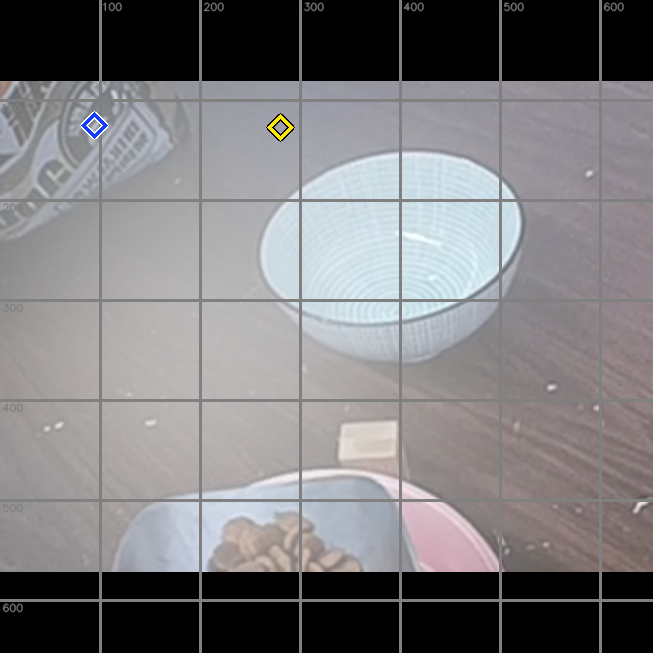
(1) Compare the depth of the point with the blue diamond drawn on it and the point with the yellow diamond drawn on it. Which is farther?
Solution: For the point with the blue diamond drawn on it versus the point with the yellow diamond drawn on it, the deeper object is the point with the yellow diamond drawn on it.
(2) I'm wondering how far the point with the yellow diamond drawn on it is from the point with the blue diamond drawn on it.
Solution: Between the point with the blue diamond drawn on it and the point with the yellow diamond drawn on it, the distance is 143 mm.
